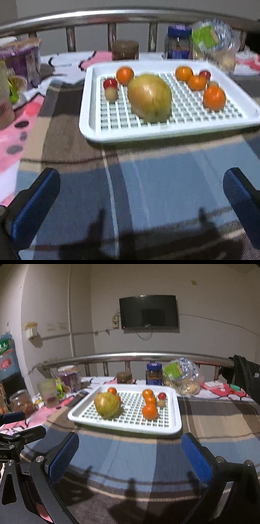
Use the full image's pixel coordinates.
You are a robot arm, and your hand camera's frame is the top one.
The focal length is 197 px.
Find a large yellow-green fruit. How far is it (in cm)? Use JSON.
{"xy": [149, 97], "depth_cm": 28.1}
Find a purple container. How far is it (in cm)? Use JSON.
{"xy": [22, 62], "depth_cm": 36.2}
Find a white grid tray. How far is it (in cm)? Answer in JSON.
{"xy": [175, 127], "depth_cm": 26.9}
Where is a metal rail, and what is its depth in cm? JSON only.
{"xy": [93, 18], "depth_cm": 57.5}
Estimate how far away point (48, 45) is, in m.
1.53
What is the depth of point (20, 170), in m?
0.22
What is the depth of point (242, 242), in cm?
16.4
